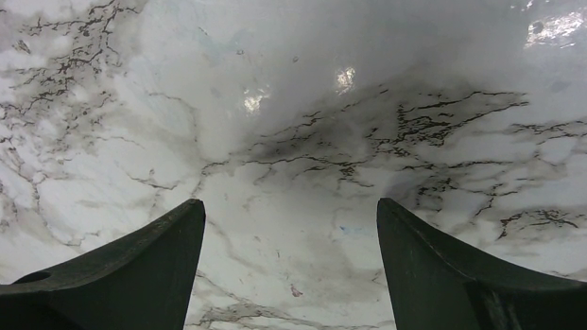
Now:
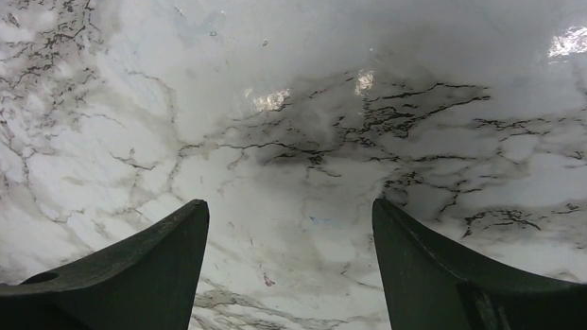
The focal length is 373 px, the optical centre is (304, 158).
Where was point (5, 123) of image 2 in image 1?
[14, 150]
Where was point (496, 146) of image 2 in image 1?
[534, 149]
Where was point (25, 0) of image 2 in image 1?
[38, 26]
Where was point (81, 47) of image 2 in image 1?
[98, 71]
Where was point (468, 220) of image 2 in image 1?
[504, 222]
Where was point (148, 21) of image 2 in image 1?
[171, 42]
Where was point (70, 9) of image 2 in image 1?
[86, 34]
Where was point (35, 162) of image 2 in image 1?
[46, 187]
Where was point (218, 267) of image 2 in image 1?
[243, 281]
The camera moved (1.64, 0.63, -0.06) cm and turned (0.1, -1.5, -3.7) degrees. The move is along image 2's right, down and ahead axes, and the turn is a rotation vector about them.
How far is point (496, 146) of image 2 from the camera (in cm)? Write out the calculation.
Same point in image 1: (534, 149)
Lens distortion: small
Corrected for the turn = (534, 149) rotated by (-0.1, 1.5, 3.7) degrees = (548, 165)
Disparity in x = 548 - 496 = 52 px
Pixels from centre = 548 - 304 = 244 px
Depth = (focal length · move right - pixels from centre · move ahead) / disparity = (373 · 1.64 - 244 · (-0.06)) / 52 = (611.72 - (-14.64)) / 52 = 626.36 / 52 = 12.0 cm
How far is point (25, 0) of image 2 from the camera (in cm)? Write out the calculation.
Same point in image 1: (38, 26)
Lens distortion: small
Corrected for the turn = (38, 26) rotated by (-0.1, 1.5, 3.7) degrees = (61, 13)
Disparity in x = 61 - 25 = 36 px
Pixels from centre = 61 - 304 = -243 px
Depth = (focal length · move right - pixels from centre · move ahead) / disparity = (373 · 1.64 - (-243) · (-0.06)) / 36 = (611.72 - 14.58) / 36 = 597.14 / 36 = 16.6 cm
